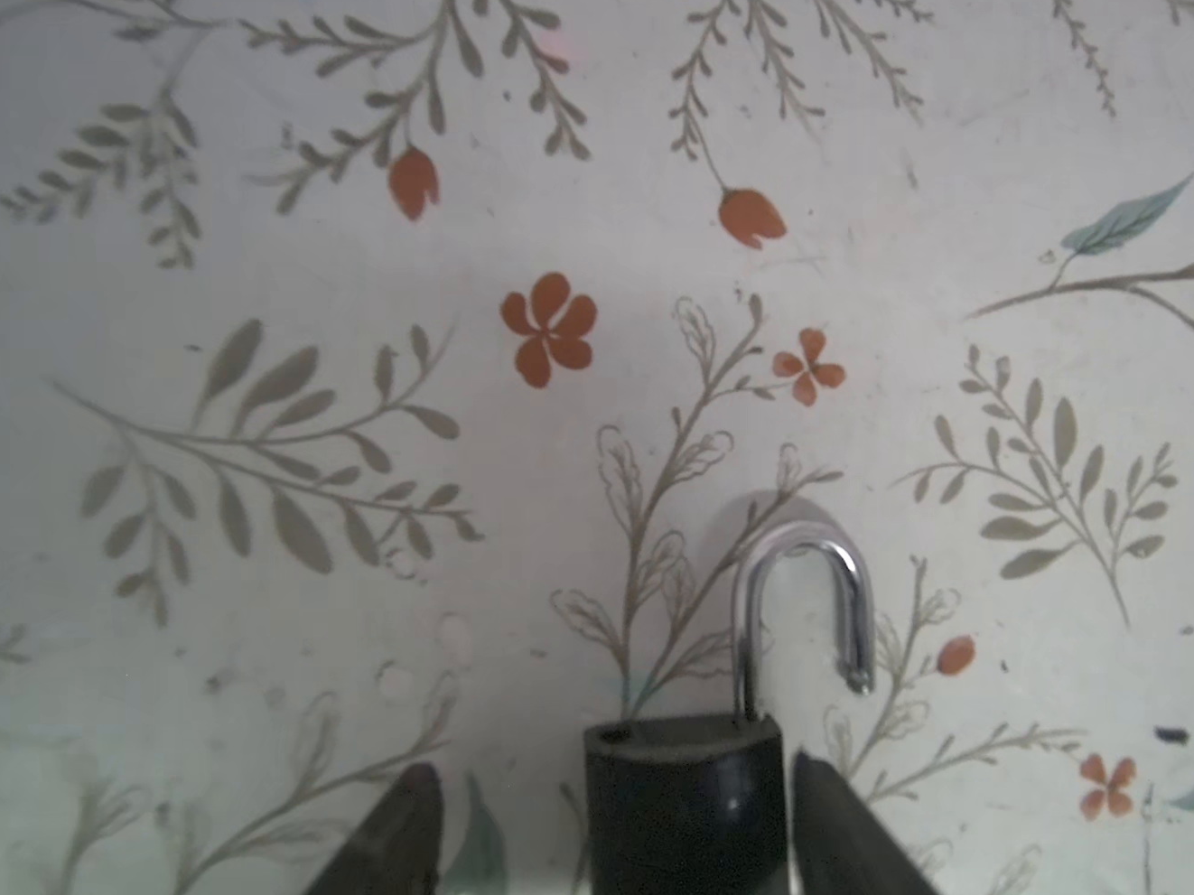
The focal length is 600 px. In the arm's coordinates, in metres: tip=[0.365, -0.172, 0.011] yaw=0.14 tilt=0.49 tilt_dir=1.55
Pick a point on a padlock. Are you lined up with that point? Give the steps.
Padlock: at (684, 778)
Where the gripper would land: (619, 802)
Gap right in the picture ≈ 0.009 m
Gap up in the picture ≈ 0.006 m
Picture right, in the arm's axes = (cos(yaw), sin(yaw)) = (cos(0.14), sin(0.14)) = (0.990, 0.140)
Picture up, in the arm's axes = (-sin(yaw), cos(yaw)) = (-0.140, 0.990)
Move = gap right × picture right + gap up × picture up = 0.009 × (0.990, 0.140) + 0.006 × (-0.140, 0.990) = (0.008, 0.007) m
Target = tip + move = (0.365, -0.172) + (0.008, 0.007) = (0.373, -0.165) m
Length of the move = √(0.008² + 0.007²) = 0.011 m
Lined up (within 0.02 m)? 0.011 < 0.02, so yes
